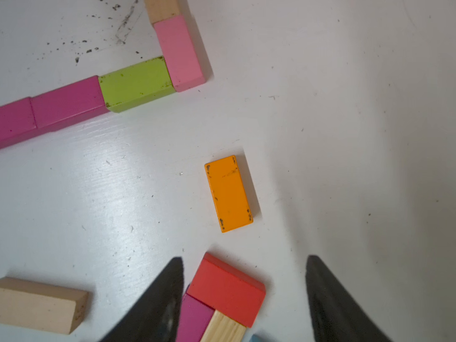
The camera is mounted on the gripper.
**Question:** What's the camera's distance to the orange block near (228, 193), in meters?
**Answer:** 0.184m.

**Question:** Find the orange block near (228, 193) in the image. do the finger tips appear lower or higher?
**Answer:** Lower.

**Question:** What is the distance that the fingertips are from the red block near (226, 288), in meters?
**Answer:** 0.101m.

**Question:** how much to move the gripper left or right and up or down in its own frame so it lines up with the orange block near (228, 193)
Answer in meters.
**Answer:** Left: 0.012m / down: 0.024m.

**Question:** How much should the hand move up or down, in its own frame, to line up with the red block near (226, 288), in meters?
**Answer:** Down: 0.088m.

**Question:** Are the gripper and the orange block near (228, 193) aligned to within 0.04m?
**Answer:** Yes.

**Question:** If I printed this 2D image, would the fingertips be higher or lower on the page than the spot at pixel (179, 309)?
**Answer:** Higher.

